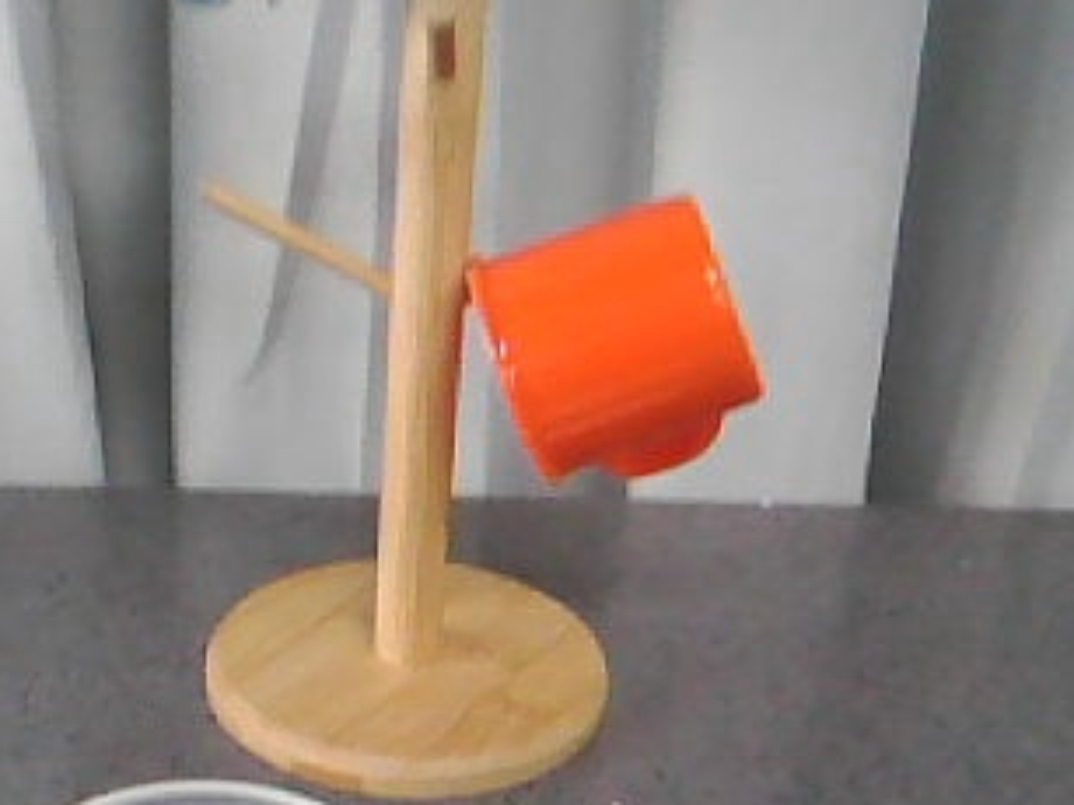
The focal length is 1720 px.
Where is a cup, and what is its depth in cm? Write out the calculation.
Position in the image: (613, 323)
Endpoints: (506, 388), (736, 304)
Size in the image = sqrt((736 - 506)^2 + (388 - 304)^2) = 245 px
Physical size: about 6.7 cm
Distance = focal length * physical size / size in the image = 1720 * 6.7 / 245 = 47.0 cm
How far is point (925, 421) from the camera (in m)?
0.690
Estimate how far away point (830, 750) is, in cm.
53.8
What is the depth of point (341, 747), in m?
0.513
